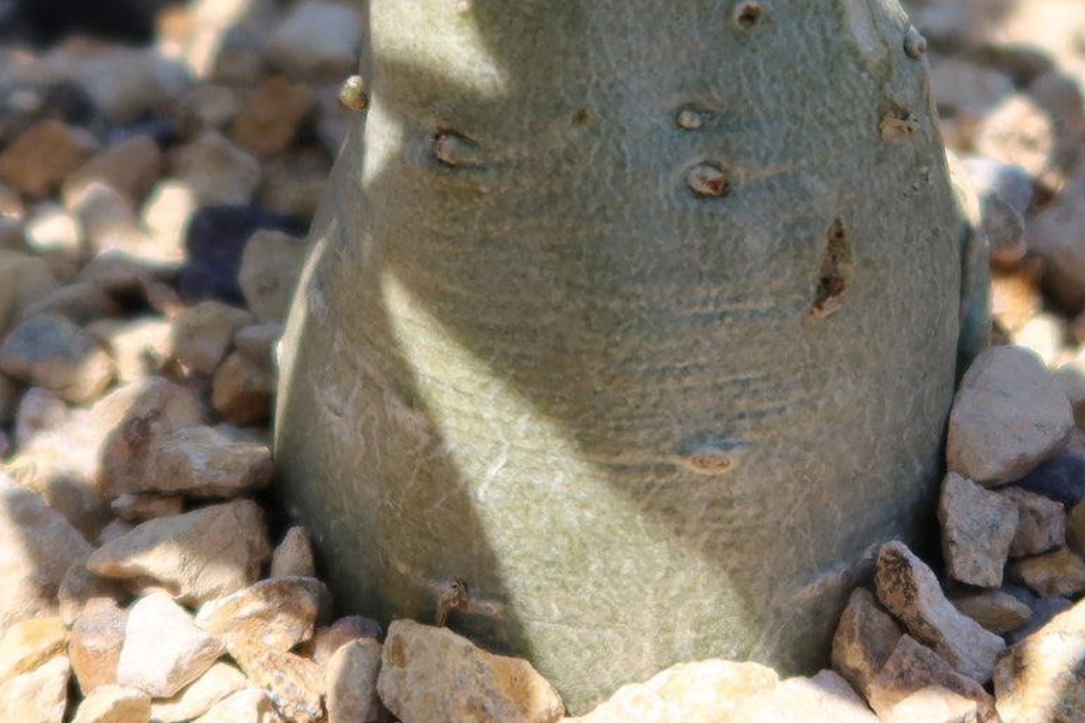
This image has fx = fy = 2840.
What depth would a depth sensor at the camera report for the white crushed rock near (463, 688) in metres? A rough figure will do. Digits only.
0.19
